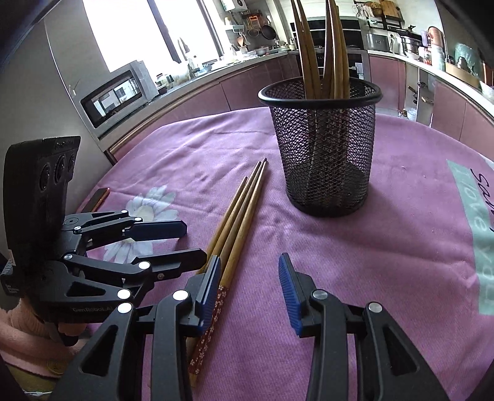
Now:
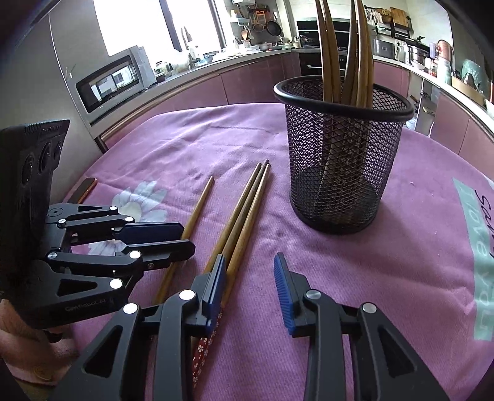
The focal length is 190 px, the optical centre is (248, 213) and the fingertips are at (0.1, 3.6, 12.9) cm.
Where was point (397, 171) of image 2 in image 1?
[387, 158]
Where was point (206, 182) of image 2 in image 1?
[211, 183]
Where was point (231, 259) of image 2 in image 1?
[233, 246]
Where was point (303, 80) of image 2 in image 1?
[286, 83]
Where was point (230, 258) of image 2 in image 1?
[232, 245]
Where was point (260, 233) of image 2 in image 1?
[259, 221]
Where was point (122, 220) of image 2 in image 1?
[131, 220]
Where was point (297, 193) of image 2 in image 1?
[290, 184]
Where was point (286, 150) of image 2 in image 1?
[278, 147]
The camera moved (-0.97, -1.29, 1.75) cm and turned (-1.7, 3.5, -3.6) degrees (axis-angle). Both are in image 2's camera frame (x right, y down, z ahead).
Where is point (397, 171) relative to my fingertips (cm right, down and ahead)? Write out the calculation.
In image 1: (387, 158)
Lens distortion: too large to triangulate
Estimated depth ≈ 15.8 cm
Right of the camera ≈ 16.5 cm
Down from the camera ≈ -4.6 cm
Offset = (right, down, depth) - fingertips = (16.5, -4.6, 15.8) - (0.1, 3.6, 12.9) = (16.4, -8.2, 2.9) cm
Is that point where the fingertips would close? no
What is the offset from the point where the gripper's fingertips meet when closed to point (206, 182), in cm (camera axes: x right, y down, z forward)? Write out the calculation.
In image 1: (211, 183)
Lens distortion: small
With the camera's turn undone = (211, 183) rotated by (1.7, -3.5, 3.6) degrees = (201, 174)
Disparity in y = 174 - 182 = -8 px, too small to triangulate
Estimated depth ≈ 20.0 cm
Right of the camera = (x - centre x) * depth / focal length = (206 - 248) * 20.0 / 190 = -4.4 cm
Down from the camera = (y - centre y) * depth / focal length = (182 - 213) * 20.0 / 190 = -3.3 cm
Offset = (right, down, depth) - fingertips = (-4.4, -3.3, 20.0) - (0.1, 3.6, 12.9) = (-4.5, -6.9, 7.1) cm
Is that point where the fingertips would close? no
